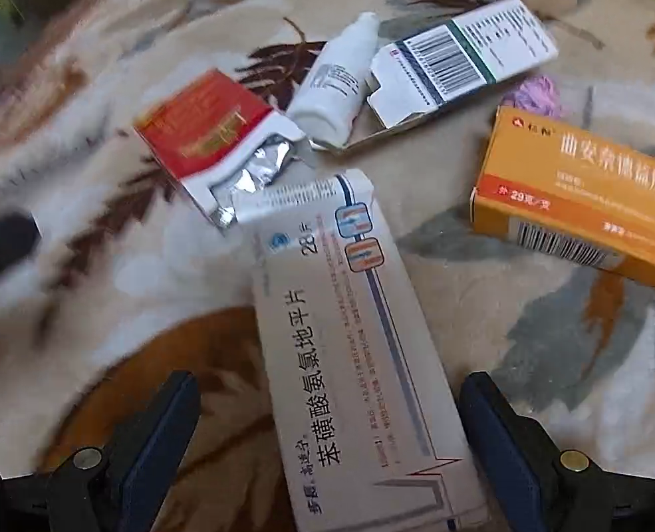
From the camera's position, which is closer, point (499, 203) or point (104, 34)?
point (499, 203)

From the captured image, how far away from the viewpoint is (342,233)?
136 mm

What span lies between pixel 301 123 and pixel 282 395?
112mm

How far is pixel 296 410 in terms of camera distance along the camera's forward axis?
10.9 cm

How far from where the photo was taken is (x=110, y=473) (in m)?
0.068

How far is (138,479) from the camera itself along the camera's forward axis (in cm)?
6.9

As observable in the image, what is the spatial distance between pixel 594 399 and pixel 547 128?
94 mm

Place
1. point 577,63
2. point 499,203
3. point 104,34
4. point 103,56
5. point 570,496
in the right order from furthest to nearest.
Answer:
point 104,34
point 103,56
point 577,63
point 499,203
point 570,496

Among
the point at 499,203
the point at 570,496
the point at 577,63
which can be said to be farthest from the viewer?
the point at 577,63

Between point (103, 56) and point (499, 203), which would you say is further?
point (103, 56)

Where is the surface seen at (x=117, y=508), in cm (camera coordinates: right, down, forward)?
(-4.1, 4.7, 6.2)

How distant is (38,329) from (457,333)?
0.629ft

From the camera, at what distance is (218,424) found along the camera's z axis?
128 mm

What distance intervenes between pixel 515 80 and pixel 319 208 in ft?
0.362

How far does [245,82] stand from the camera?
21.8 cm

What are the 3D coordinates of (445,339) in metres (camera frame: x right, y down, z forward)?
(0.038, 0.024, 0.127)

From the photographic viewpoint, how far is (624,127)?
145mm

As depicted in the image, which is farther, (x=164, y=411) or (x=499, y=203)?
(x=499, y=203)

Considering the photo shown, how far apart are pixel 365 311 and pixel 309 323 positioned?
1.7cm

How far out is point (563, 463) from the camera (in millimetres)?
69

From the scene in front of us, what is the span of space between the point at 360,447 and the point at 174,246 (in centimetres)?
12.0

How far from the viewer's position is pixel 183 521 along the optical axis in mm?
112

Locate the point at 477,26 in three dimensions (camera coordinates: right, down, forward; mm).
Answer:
(64, -102, 143)
